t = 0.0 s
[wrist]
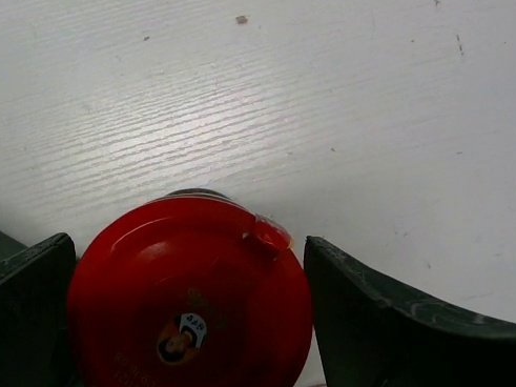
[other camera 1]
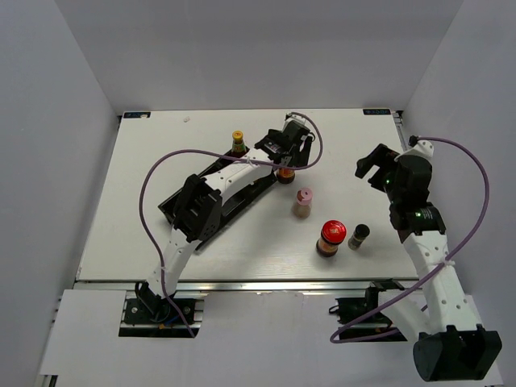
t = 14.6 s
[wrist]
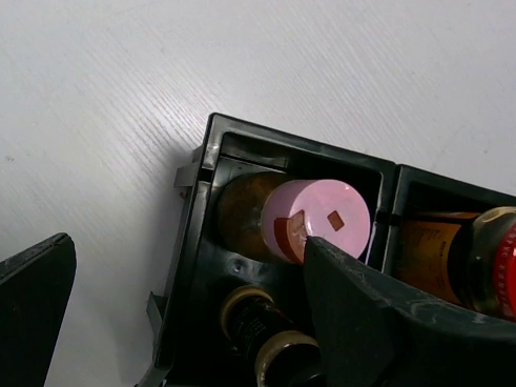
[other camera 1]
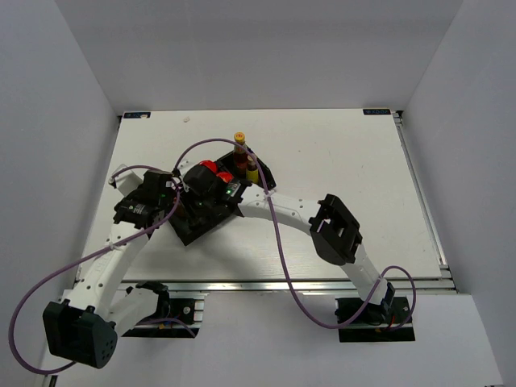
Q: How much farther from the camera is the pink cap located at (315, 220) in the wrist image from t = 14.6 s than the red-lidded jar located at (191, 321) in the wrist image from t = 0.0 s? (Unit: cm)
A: 10.0 cm
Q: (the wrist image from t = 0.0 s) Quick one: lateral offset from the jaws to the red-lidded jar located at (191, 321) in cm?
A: right by 0.3 cm
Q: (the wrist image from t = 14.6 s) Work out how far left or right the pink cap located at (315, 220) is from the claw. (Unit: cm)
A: right by 6.2 cm
